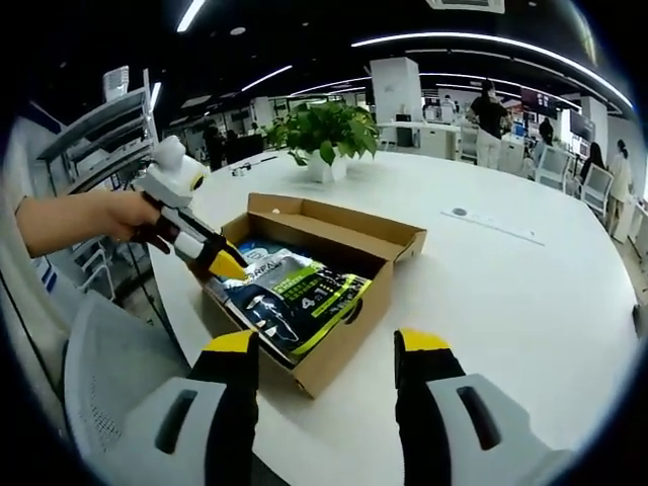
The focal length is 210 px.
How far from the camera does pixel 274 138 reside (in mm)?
648

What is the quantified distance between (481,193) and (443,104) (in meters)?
5.212

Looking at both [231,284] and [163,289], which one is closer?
[231,284]

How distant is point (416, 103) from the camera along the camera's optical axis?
4.326m

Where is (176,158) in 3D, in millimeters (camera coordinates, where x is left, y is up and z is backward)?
(172, 94, -190)

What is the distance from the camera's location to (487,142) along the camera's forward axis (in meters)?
1.784

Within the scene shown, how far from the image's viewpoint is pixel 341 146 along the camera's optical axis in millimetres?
603

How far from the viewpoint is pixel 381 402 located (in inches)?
6.62

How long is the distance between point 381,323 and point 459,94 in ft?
22.806

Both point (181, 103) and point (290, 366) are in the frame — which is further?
point (181, 103)

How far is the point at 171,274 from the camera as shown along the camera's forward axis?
404 millimetres

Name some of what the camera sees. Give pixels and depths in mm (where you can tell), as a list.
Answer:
- white table (506, 295)
- potted plant (326, 137): 603 mm

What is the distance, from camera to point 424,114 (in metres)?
4.454

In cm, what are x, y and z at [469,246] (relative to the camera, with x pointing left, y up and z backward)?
(-27.9, -1.4, -34.6)

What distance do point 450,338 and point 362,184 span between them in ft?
1.831

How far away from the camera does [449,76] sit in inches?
157.50

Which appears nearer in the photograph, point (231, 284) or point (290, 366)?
point (290, 366)

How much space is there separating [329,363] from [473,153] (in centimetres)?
314.8
